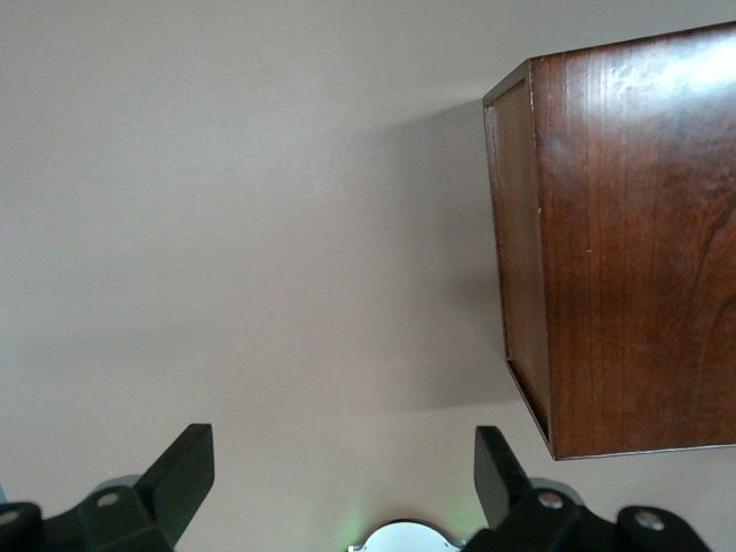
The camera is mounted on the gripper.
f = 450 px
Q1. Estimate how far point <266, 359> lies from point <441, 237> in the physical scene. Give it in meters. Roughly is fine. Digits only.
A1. 0.30

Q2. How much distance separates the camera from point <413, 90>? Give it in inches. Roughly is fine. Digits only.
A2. 21

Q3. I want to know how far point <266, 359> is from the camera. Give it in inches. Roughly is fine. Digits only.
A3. 25

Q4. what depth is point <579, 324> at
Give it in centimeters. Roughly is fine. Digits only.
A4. 37

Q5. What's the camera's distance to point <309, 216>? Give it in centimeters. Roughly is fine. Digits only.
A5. 58

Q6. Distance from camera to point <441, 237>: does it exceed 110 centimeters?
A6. No

